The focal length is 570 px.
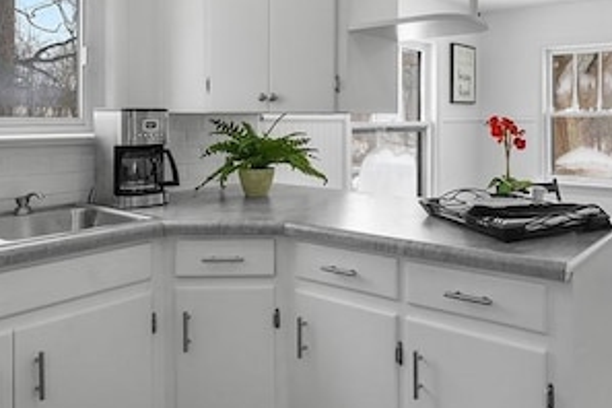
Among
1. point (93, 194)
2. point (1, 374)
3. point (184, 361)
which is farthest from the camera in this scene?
point (93, 194)

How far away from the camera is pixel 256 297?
2134 mm

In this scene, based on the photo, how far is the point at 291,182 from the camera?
3461 millimetres

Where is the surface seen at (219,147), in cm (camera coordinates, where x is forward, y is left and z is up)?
(274, 37, 27)

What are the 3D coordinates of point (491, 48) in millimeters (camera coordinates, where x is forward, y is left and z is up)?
(4952, -1713, 1433)

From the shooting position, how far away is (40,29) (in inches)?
104

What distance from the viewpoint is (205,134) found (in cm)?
308

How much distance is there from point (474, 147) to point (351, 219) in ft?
11.4

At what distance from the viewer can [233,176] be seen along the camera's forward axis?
3.23 meters

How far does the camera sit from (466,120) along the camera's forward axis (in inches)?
197

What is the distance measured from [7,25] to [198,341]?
1.51 m

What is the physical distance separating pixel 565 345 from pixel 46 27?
2432 mm

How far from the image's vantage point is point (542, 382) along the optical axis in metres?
1.44

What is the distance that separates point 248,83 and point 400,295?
127 centimetres

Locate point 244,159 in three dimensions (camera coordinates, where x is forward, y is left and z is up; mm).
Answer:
(2737, 259, 216)

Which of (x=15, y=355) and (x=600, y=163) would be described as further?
(x=600, y=163)

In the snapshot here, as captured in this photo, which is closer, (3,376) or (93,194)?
(3,376)

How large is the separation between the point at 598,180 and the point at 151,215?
3.74 m

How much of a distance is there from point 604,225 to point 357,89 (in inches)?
47.7

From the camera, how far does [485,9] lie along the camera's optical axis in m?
4.84

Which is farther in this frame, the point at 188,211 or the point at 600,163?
the point at 600,163

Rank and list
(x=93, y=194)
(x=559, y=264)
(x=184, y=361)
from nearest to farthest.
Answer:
(x=559, y=264)
(x=184, y=361)
(x=93, y=194)

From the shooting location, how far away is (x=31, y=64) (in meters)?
2.64
